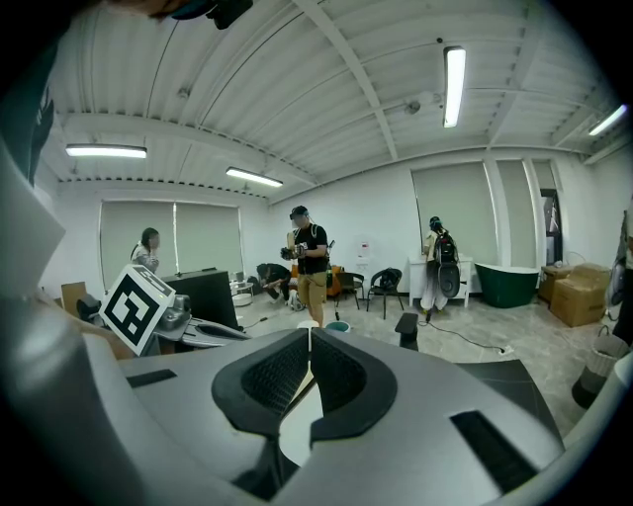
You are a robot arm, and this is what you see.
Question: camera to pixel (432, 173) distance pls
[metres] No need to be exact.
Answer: 2.26 metres

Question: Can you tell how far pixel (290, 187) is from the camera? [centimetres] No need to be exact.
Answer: 399 centimetres

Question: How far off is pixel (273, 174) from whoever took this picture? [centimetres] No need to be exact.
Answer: 314 centimetres

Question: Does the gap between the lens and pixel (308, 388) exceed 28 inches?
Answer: no

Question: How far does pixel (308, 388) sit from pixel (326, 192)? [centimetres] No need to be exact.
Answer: 370 centimetres

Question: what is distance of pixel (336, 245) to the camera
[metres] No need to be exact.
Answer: 3.41 metres

